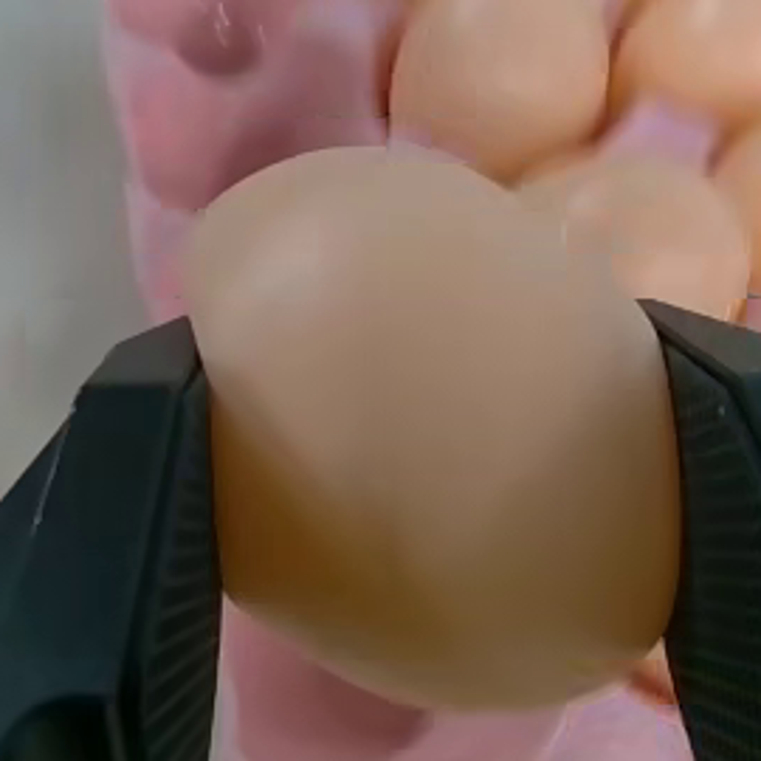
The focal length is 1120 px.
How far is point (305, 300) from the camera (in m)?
0.081
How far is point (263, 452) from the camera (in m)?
0.079
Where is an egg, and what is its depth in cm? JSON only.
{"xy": [446, 424], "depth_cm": 7.8}
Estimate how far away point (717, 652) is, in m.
0.075
